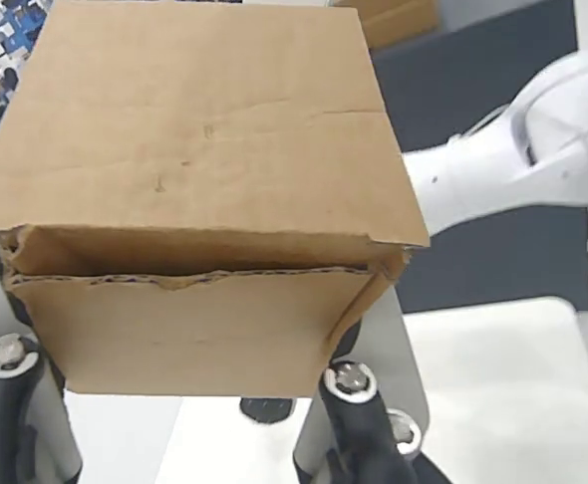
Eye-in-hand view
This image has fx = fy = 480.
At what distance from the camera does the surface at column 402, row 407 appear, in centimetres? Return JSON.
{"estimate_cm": 9.2}

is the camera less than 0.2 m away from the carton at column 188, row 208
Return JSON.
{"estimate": true}

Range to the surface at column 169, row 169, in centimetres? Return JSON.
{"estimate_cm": 8.8}

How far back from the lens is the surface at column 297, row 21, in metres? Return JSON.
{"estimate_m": 0.120}

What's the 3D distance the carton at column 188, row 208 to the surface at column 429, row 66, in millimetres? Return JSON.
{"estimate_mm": 1149}

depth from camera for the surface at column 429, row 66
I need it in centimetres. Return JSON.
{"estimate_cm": 112.6}

